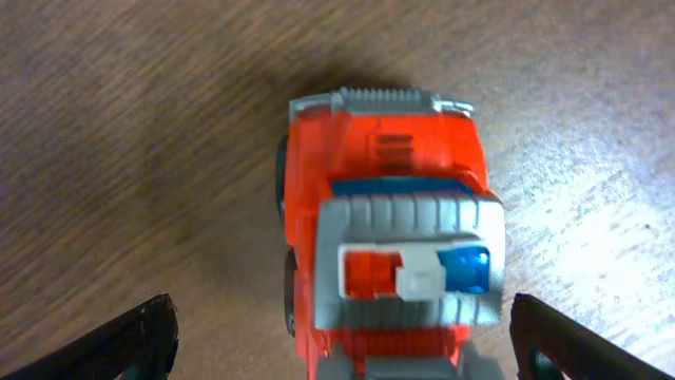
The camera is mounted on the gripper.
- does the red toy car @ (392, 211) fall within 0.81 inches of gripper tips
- no
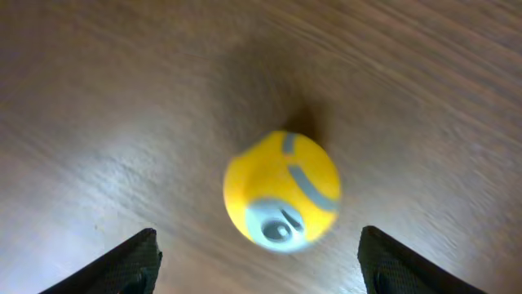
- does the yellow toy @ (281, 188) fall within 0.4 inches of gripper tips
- no
